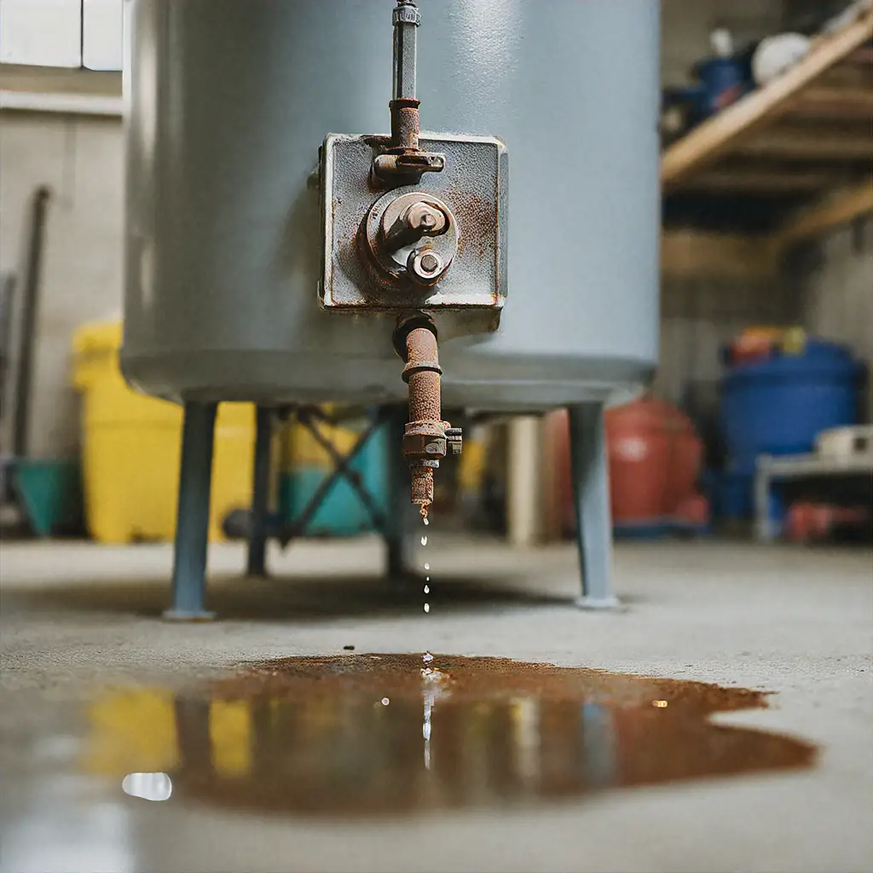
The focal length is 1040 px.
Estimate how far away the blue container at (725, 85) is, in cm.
362.5
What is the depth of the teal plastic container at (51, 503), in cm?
398.6
